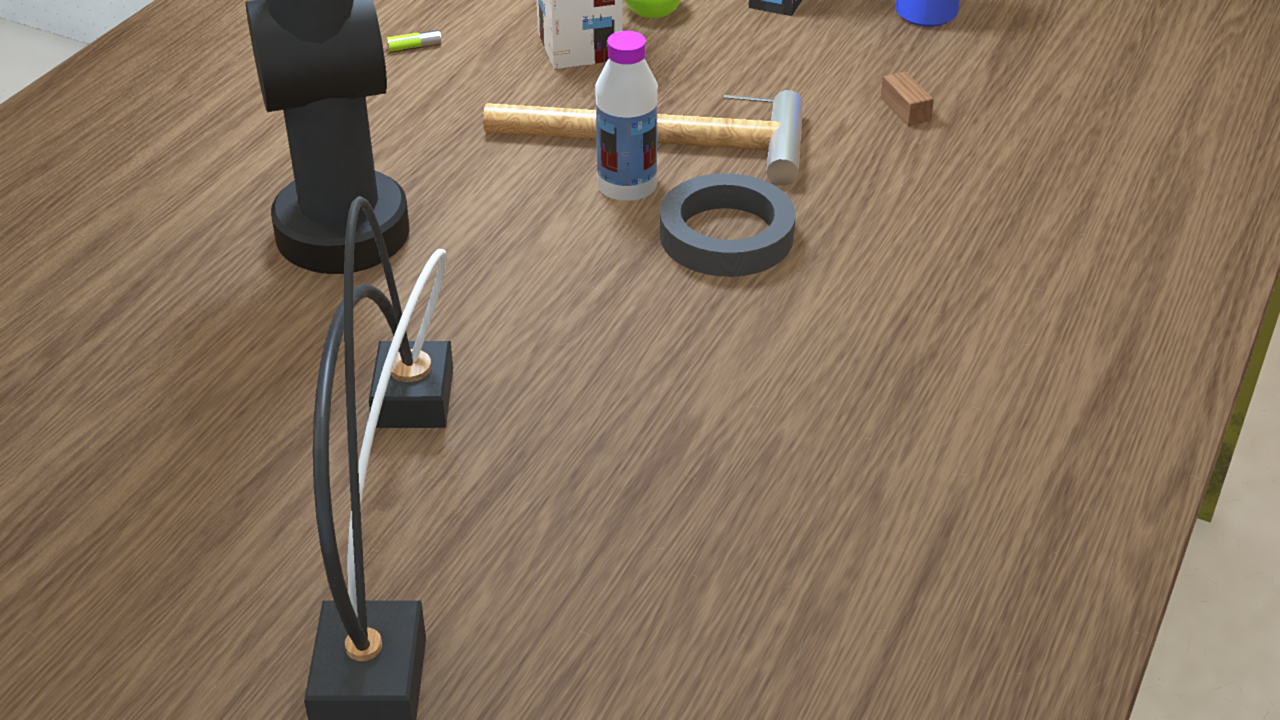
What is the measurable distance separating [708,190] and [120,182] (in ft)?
1.639

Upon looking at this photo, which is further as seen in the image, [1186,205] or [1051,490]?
[1186,205]

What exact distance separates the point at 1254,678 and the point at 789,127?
109.5cm

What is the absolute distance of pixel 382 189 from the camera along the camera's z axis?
1334 mm

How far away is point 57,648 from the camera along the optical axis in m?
1.021

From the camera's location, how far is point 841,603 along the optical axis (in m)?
1.049

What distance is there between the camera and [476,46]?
1575 mm

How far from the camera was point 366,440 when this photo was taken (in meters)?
0.984

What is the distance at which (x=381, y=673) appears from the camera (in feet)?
3.141

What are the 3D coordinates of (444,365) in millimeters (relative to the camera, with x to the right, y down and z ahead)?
(-139, 4, 1177)

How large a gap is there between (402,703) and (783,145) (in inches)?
25.34

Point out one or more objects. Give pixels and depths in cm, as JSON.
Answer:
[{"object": "block", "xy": [907, 98], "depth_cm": 146.1}, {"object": "bottle", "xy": [626, 121], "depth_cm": 133.2}]

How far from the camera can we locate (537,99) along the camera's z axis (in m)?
1.503

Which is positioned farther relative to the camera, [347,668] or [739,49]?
[739,49]

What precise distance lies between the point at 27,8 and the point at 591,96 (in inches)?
85.14

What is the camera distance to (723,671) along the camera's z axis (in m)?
1.008

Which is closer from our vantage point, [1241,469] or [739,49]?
[739,49]

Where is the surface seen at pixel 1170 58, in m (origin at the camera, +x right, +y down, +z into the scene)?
(0.501, -0.285, 1.560)
